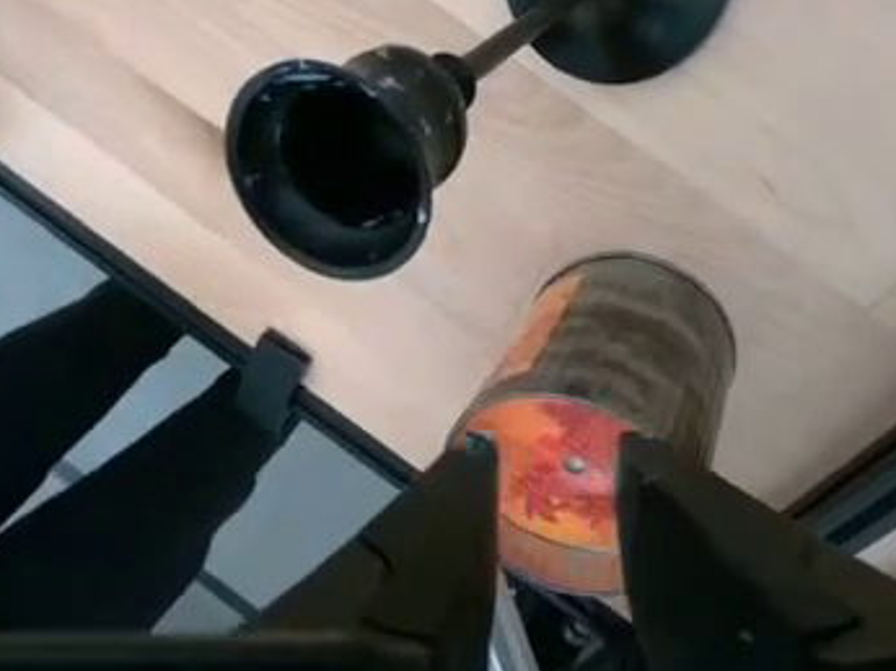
In this image, the depth of the can is roughly 0.240 m.
Aligning the TCP with the can requires a shift to the right.
